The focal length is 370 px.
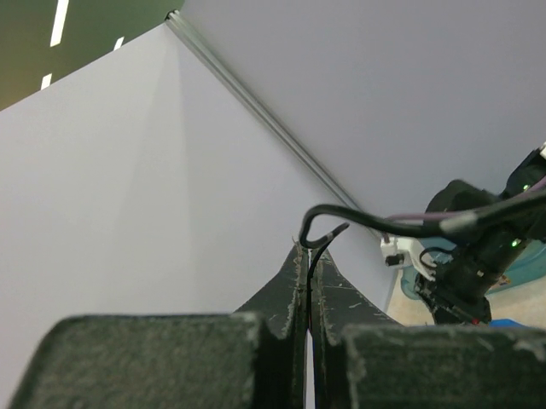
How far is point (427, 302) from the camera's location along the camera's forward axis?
47.3 cm

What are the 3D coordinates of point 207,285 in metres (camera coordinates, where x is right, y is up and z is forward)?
(-0.133, -0.167, 0.782)

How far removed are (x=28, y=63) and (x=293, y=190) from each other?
2.91m

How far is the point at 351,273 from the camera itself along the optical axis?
0.11 m

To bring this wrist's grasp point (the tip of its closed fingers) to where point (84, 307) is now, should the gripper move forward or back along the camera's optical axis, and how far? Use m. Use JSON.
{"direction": "forward", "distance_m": 0.500}

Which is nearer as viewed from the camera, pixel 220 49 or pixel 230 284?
pixel 230 284

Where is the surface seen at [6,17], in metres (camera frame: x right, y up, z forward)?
(-1.772, 1.254, 2.638)

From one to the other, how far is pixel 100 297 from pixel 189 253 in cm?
18.2

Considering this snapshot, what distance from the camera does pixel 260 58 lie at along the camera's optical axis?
0.92m

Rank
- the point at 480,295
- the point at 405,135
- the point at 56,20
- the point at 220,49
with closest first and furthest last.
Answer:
the point at 480,295, the point at 405,135, the point at 220,49, the point at 56,20

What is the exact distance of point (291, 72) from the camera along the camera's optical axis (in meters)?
0.91

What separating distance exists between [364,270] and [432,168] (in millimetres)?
347

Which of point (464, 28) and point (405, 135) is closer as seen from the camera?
point (464, 28)

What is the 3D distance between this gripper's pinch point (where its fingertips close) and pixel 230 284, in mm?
685

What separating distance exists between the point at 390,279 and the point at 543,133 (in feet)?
1.89

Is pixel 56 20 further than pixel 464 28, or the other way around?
pixel 56 20

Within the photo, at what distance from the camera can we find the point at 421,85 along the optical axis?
30.26 inches

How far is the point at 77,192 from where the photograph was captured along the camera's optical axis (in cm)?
70.6

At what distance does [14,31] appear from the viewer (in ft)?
8.96

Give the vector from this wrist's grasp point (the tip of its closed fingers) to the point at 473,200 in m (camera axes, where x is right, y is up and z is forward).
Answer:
(0.212, 0.024, 0.247)

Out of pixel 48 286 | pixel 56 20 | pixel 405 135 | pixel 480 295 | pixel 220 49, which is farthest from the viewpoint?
pixel 56 20

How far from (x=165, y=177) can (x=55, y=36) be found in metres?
2.75

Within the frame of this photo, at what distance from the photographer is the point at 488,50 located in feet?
2.17

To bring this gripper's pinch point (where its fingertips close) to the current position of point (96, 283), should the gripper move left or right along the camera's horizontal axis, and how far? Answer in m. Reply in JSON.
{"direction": "left", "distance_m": 0.320}

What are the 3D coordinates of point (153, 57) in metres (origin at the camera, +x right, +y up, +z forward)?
(-0.281, 0.351, 0.907)

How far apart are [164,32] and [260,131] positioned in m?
0.34

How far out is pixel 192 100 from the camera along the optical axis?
3.024 ft
